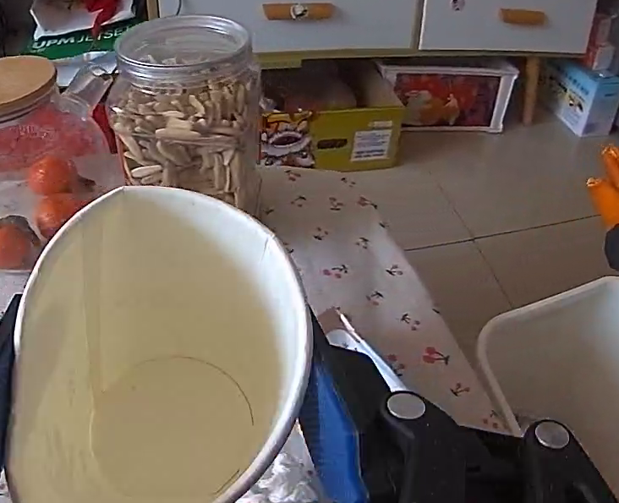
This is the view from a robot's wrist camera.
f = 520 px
(1) Between pixel (46, 153) and pixel (134, 400), which is nearer the lens?
Solution: pixel (134, 400)
(2) how far is it pixel (46, 153) to pixel (235, 405)
Solution: 25.7cm
(3) Please report the distance between the lens and pixel (376, 424).
Solution: 8.3cm
(4) In terms of distance from the camera, does pixel (431, 92) exceed pixel (30, 308)?
Solution: yes
(5) Which is at a greater distance from the camera, pixel (235, 405) or pixel (388, 19)?
Solution: pixel (388, 19)
(6) I want to know how far pixel (388, 19) is from pixel (134, 400).
Solution: 90.1cm
